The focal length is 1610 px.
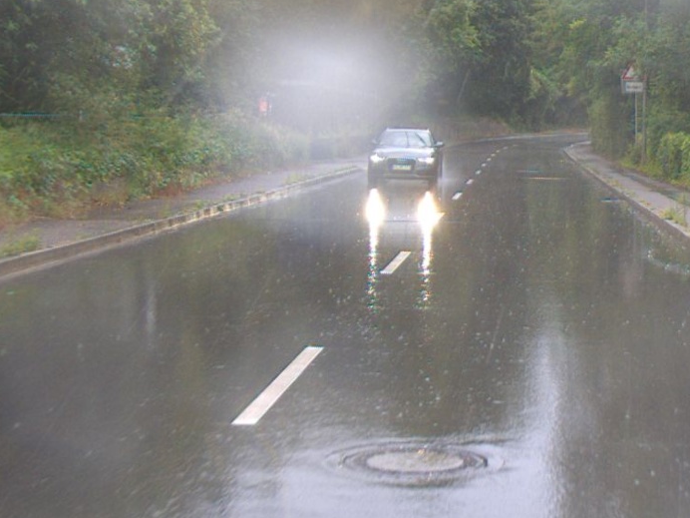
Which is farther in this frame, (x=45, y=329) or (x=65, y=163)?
(x=65, y=163)

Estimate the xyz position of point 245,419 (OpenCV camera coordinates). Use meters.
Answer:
(-0.51, 0.80, 8.76)

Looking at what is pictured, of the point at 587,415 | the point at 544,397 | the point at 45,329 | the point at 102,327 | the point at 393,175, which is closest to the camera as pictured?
the point at 587,415

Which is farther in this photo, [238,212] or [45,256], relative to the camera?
[238,212]

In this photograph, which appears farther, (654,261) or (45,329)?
(654,261)

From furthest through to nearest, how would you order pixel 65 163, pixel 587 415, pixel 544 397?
pixel 65 163 → pixel 544 397 → pixel 587 415

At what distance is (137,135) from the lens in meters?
33.5

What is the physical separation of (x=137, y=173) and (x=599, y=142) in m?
51.0

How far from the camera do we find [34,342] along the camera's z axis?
23.6 m

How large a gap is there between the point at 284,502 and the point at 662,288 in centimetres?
4378

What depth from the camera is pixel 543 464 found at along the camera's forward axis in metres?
7.62

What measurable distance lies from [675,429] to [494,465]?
1365mm

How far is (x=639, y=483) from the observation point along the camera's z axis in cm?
705

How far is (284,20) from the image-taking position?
49834mm

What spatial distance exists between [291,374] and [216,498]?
3.51 metres

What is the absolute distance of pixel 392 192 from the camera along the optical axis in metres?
43.5

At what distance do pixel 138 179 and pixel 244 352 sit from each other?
11999 mm

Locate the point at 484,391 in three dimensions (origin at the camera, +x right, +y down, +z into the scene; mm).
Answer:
(831, 757, 9671)

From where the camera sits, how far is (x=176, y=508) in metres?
6.78

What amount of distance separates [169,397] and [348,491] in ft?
77.4

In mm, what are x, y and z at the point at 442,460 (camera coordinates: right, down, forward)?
(466, 915, 7778)

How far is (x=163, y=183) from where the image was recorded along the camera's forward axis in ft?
103

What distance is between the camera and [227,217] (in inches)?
1121
